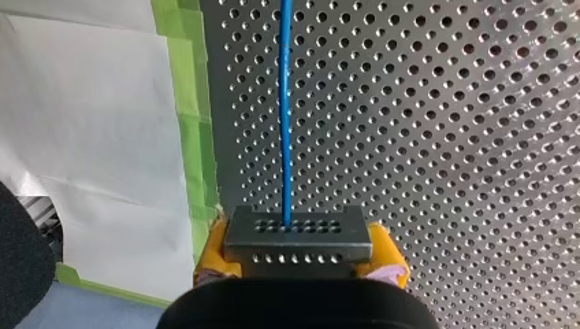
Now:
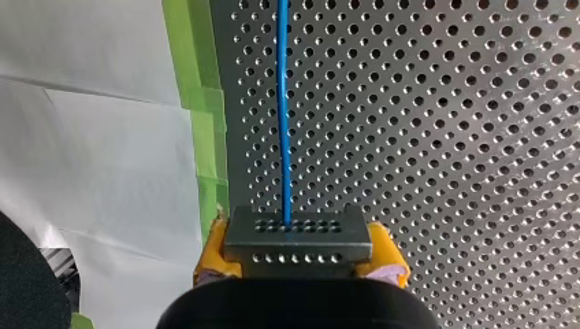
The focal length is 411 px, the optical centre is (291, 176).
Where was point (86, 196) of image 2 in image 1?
[62, 139]
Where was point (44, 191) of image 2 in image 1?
[17, 134]
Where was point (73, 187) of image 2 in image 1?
[46, 129]
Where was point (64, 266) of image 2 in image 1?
[46, 215]
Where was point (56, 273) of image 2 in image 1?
[37, 222]
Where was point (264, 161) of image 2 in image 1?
[250, 94]
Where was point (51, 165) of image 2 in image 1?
[21, 105]
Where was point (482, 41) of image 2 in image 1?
out of view
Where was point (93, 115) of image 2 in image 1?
[61, 46]
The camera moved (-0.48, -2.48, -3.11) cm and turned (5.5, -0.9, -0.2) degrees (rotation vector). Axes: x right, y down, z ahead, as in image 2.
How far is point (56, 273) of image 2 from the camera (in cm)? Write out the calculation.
Match in image 1: (37, 222)
Lens distortion: small
With the camera's turn undone = (37, 222) rotated by (-5.5, 0.9, 0.2) degrees = (42, 261)
Parallax in x = 42 - 56 = -14 px
Pixels from centre = 42 - 291 = -249 px
Depth = (focal length · move right - pixels from centre · move ahead) / parallax = (411 · (-0.48) - (-249) · (-3.11)) / (-14) = (-197.28 - 774.39) / (-14) = -971.67 / (-14) = 69.4 cm
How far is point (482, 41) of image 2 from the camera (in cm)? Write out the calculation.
Match in image 1: out of view, so can't triangulate
Estimated depth ≈ 33.2 cm
